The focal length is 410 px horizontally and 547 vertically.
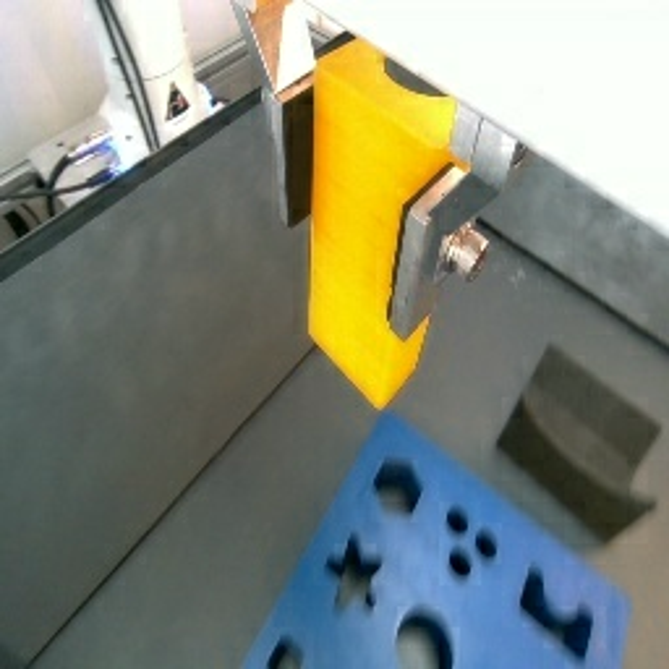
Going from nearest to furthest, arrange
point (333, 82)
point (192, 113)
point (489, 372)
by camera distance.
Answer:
1. point (333, 82)
2. point (489, 372)
3. point (192, 113)

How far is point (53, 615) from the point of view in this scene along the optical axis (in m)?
0.348

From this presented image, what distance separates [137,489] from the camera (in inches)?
15.09

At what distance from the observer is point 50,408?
0.345 metres

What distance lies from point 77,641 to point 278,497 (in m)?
0.194

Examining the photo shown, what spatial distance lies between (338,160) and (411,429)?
283mm

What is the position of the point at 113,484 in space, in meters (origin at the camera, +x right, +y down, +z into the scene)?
(-0.195, 0.102, 0.372)

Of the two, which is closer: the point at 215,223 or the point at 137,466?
the point at 137,466

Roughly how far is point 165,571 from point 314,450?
16.5 centimetres

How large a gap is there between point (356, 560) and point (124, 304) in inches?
10.81

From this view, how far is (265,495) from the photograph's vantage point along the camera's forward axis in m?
0.412

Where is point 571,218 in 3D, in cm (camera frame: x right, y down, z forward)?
(32.2, -11.8, 53.6)

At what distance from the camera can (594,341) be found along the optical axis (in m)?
0.501

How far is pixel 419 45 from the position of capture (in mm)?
81

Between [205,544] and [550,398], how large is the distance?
15.14 inches

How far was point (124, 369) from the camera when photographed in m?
0.376

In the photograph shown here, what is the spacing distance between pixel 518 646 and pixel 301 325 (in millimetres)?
308

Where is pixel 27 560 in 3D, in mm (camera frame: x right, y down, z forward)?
(-250, 140, 338)

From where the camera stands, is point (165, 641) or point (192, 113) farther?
point (192, 113)

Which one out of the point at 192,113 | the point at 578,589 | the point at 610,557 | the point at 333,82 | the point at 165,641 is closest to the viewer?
the point at 333,82

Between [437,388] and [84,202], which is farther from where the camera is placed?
[437,388]

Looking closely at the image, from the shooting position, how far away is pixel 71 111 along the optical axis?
2.632ft

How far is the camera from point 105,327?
0.368 m
